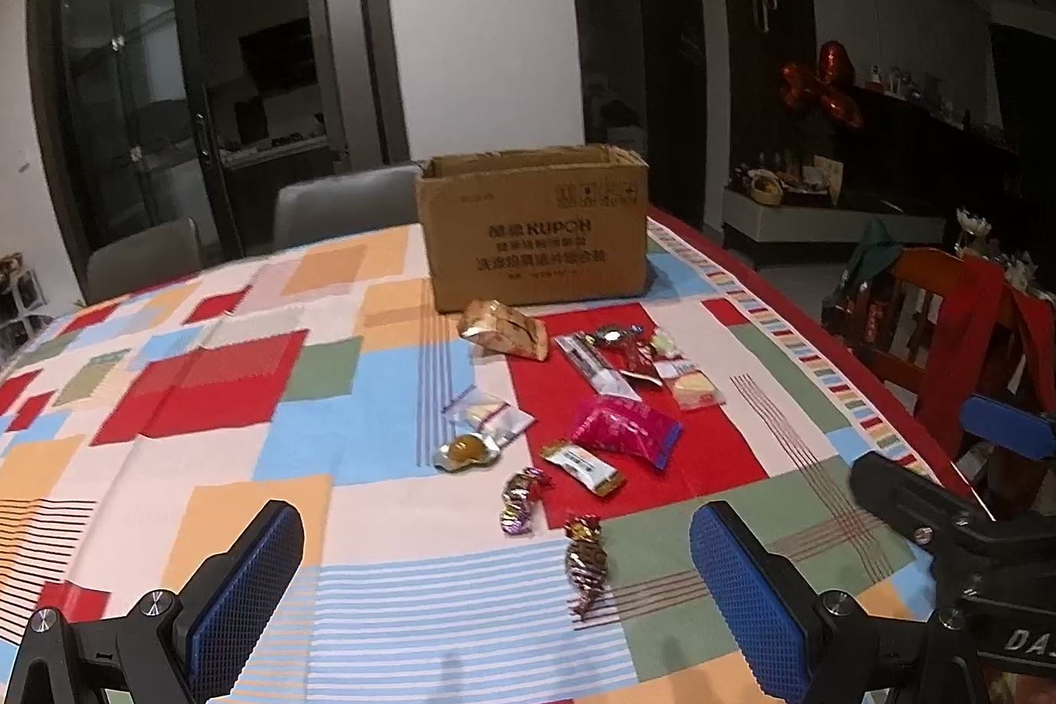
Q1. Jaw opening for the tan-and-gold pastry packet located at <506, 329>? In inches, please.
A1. around 1.8 in

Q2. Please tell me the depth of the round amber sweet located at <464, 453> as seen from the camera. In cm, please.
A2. around 32.1 cm

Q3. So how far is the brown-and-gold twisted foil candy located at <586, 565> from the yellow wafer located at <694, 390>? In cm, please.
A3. around 18.7 cm

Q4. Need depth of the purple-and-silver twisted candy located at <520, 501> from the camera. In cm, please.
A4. around 27.5 cm

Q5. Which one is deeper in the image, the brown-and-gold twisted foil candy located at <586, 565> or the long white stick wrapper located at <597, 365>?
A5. the long white stick wrapper

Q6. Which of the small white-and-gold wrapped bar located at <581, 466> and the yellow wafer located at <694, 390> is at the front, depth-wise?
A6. the small white-and-gold wrapped bar

